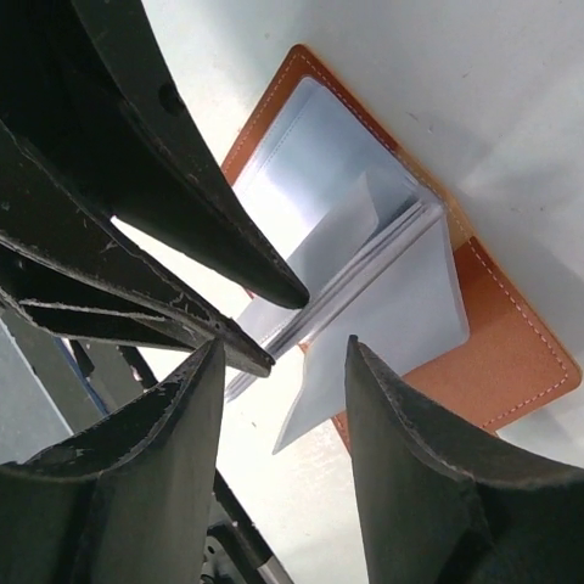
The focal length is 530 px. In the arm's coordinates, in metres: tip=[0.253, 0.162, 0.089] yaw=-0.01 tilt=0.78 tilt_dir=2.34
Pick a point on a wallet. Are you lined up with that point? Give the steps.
Wallet: pixel (509, 371)
Where the gripper would land if lowered vertically: (390, 281)
Gap right in the image ~ 0.047 m
Gap up in the image ~ -0.028 m
Image right, in the arm's axes = (cos(yaw), sin(yaw)) = (cos(-0.01), sin(-0.01)) = (1.000, -0.010)
Image up, in the arm's axes = (-sin(yaw), cos(yaw)) = (0.010, 1.000)
Move = gap right * image right + gap up * image up = 0.047 * (1.000, -0.010) + (-0.028) * (0.010, 1.000) = (0.047, -0.028) m
Target = tip + move = (0.253, 0.162) + (0.047, -0.028) = (0.300, 0.134) m
Distance to move = sqrt(0.047**2 + (-0.028)**2) = 0.055 m
Lined up (within 0.02 m)? 0.055 >= 0.02, so no
